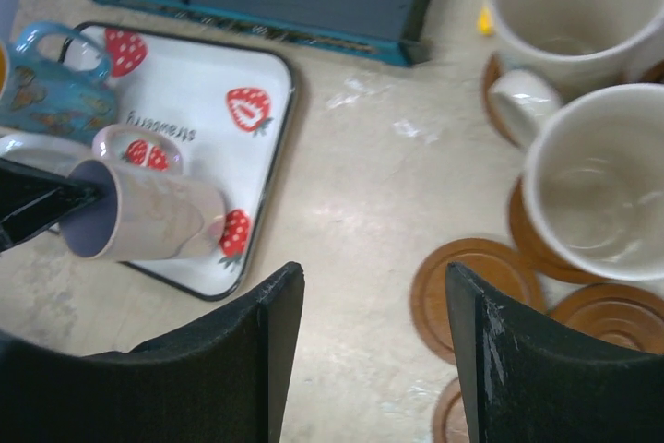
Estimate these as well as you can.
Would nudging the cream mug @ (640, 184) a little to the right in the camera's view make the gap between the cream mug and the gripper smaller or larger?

larger

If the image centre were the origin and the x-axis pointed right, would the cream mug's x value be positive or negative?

positive

